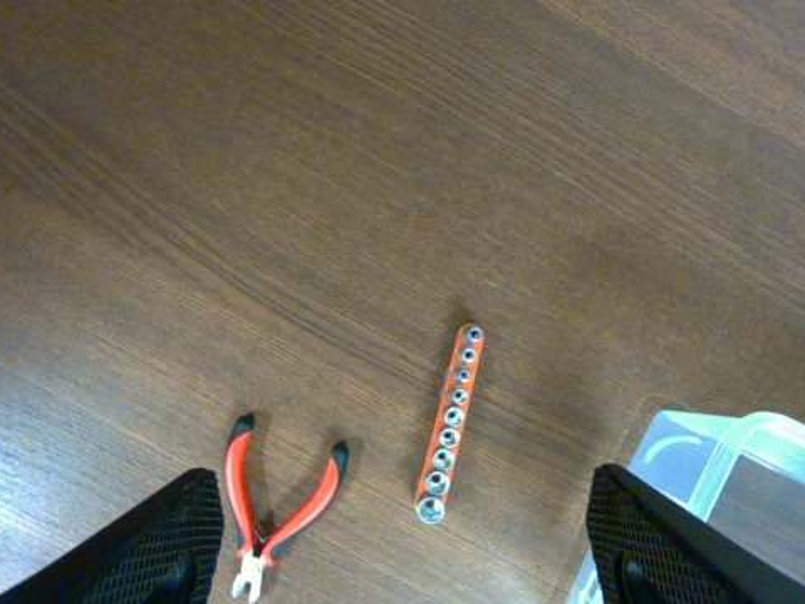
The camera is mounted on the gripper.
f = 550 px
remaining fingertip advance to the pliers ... 15 centimetres
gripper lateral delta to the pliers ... 9 centimetres to the left
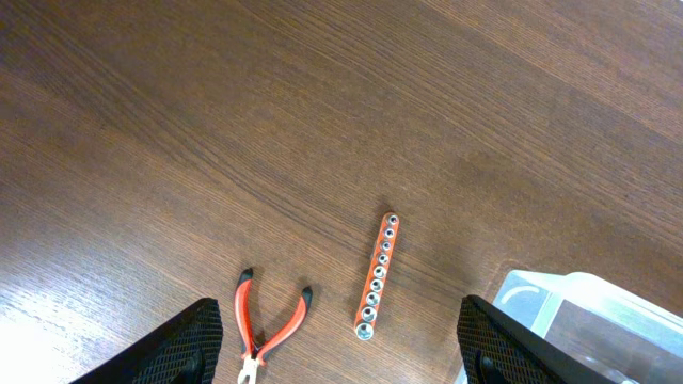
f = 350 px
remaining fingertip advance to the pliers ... 15 centimetres
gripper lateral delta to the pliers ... 8 centimetres to the left
